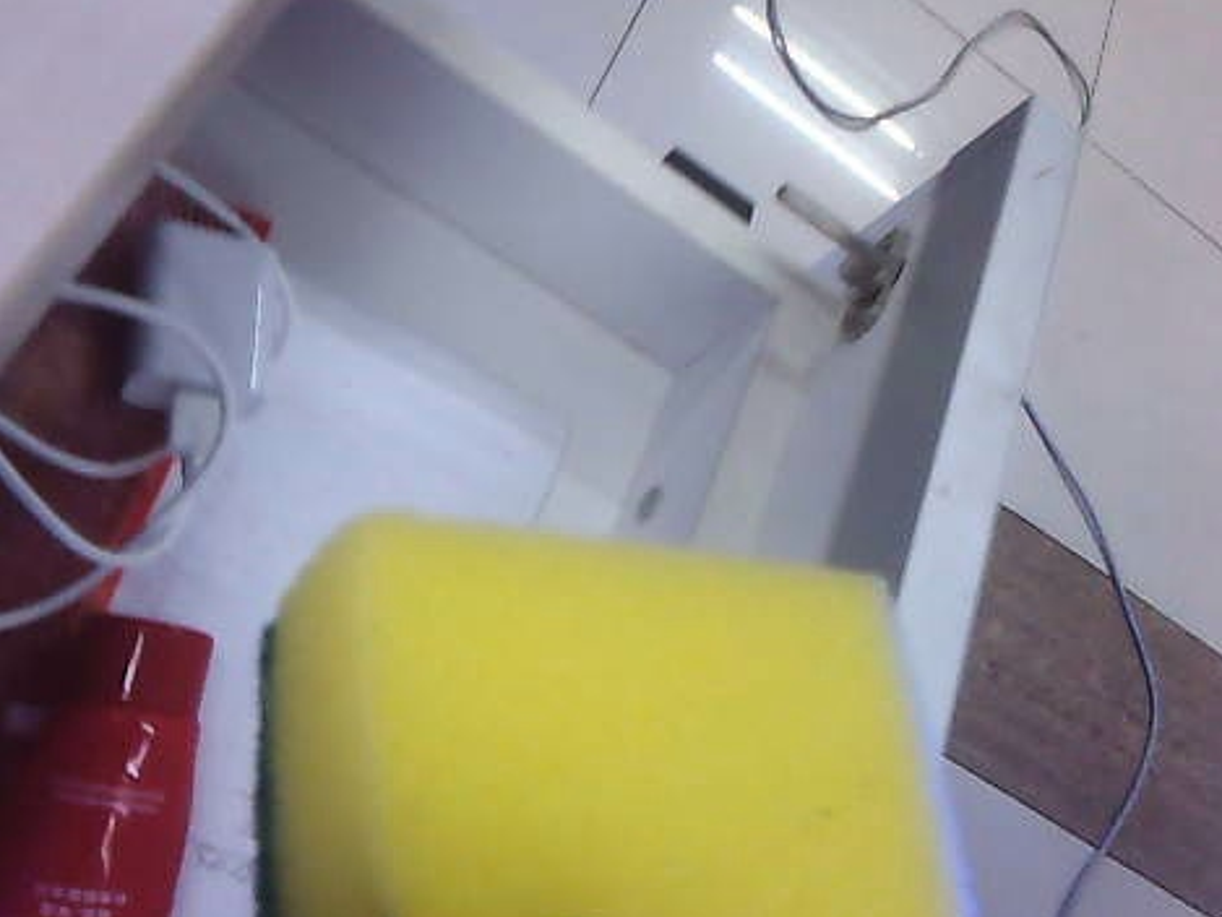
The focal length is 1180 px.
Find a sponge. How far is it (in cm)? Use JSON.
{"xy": [634, 814], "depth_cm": 11.0}
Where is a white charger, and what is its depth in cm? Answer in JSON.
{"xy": [212, 316], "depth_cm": 32.7}
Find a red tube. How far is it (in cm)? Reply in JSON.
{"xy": [74, 876], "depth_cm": 27.5}
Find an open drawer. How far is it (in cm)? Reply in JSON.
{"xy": [934, 394], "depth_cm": 30.1}
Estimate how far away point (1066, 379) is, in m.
1.42
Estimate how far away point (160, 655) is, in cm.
29.2
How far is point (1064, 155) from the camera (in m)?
0.34
